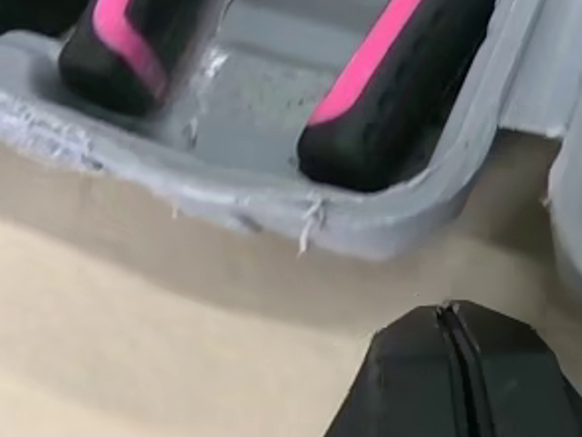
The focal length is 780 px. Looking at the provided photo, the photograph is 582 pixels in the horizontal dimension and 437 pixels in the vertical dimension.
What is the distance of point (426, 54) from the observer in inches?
4.03

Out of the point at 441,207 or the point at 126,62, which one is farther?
the point at 126,62

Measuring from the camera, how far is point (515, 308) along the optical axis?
0.097 m

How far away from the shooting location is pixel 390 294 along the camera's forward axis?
102 millimetres

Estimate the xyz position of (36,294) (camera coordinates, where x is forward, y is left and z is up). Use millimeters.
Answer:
(117, 36, -11)

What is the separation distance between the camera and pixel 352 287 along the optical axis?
0.104 metres

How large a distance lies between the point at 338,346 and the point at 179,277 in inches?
1.01

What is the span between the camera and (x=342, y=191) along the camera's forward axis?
0.329 ft

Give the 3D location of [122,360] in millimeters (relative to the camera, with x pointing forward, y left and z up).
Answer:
(110, 23, -20)

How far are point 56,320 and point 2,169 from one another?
27 mm

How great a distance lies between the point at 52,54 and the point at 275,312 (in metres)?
0.049

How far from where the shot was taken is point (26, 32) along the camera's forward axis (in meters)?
0.121

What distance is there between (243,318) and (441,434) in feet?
0.150

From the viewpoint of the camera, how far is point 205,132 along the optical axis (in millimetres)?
113

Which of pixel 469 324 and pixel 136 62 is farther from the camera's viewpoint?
pixel 136 62

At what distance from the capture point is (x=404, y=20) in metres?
0.104

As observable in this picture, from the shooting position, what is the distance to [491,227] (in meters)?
0.102

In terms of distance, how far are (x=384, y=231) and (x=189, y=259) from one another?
3.4 cm

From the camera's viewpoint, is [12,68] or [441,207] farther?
[12,68]

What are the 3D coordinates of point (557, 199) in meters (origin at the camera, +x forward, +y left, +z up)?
(0.086, -0.030, 0.002)
